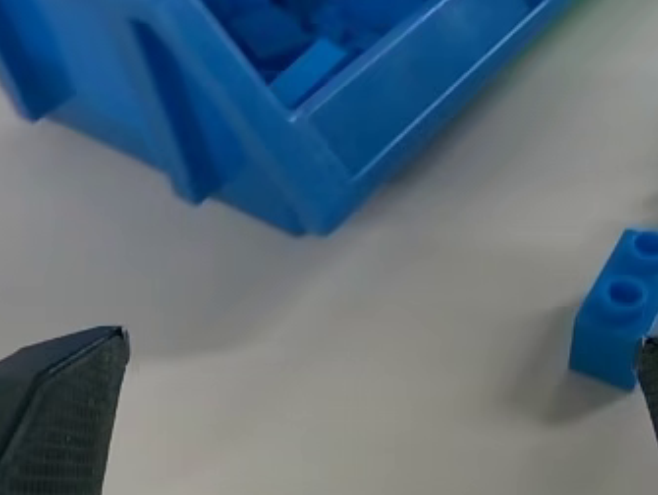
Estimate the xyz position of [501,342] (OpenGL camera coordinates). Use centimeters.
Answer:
(4.3, -2.4, -19.0)

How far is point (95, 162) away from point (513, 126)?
14.7 cm

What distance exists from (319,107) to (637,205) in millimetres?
93

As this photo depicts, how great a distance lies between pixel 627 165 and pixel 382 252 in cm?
7.7

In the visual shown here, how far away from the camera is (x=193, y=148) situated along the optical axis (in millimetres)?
227

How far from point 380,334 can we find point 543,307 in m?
0.042

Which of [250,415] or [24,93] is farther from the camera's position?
[24,93]

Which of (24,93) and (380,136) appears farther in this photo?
(24,93)

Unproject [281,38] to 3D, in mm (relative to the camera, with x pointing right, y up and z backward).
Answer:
(-17, 76, -287)

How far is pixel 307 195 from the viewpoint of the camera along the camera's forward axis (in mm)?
196

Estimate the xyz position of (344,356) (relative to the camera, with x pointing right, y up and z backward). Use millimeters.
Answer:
(4, -28, -196)

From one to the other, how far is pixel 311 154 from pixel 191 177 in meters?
0.051

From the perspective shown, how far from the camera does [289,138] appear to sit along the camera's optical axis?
7.65 inches

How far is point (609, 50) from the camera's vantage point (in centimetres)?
27.1

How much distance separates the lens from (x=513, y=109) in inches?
10.16

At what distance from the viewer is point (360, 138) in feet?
0.669

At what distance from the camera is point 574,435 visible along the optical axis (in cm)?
16.8

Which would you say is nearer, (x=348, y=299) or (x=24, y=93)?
(x=348, y=299)

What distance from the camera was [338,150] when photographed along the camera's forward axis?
0.200 m

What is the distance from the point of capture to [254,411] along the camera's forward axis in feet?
0.615

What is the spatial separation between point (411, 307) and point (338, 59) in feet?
0.228
